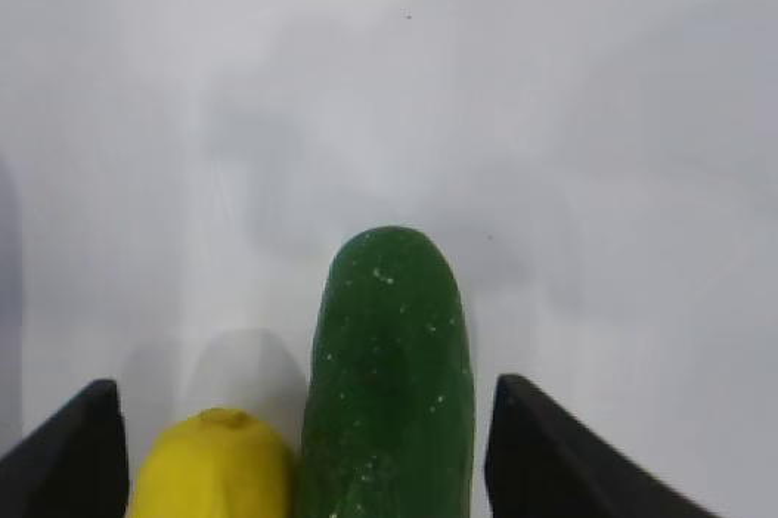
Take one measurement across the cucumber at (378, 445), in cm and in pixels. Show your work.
Physical span ≈ 4.0 cm
Opposite edges: (302, 437), (471, 455)
Span in pixels = √((471 − 302)² + (455 − 437)²) = 170 px
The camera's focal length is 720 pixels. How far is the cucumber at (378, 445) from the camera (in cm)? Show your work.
Depth = focal length × physical span ÷ span in pixels = 720 × 4.0 ÷ 170 = 16.9 cm
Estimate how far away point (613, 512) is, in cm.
7.9
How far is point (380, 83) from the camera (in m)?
0.222
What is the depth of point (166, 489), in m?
0.178
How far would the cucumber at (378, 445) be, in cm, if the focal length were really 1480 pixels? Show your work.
Depth = focal length × physical span ÷ span in pixels = 1480 × 4.0 ÷ 170 = 34.8 cm
